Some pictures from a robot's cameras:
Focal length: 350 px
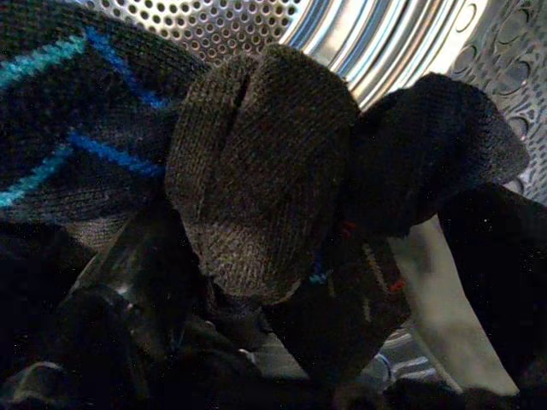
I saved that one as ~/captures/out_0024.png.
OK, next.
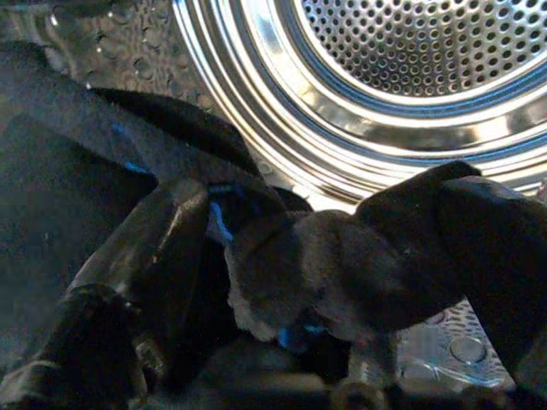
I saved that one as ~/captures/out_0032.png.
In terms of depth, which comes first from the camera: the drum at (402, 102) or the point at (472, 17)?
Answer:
the point at (472, 17)
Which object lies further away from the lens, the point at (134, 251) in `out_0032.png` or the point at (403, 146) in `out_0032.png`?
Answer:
the point at (403, 146) in `out_0032.png`
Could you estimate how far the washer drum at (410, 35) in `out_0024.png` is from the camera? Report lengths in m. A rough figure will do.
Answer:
approximately 0.35 meters
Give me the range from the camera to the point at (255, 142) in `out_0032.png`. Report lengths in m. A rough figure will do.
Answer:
approximately 0.49 meters
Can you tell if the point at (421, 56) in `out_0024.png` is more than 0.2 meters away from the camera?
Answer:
yes
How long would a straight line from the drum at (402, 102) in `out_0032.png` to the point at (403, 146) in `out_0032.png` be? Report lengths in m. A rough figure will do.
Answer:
approximately 0.05 meters
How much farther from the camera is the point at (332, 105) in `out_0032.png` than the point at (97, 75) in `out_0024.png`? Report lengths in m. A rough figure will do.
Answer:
0.41 meters
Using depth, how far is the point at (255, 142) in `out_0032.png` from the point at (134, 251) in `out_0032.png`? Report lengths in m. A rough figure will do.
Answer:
approximately 0.44 meters
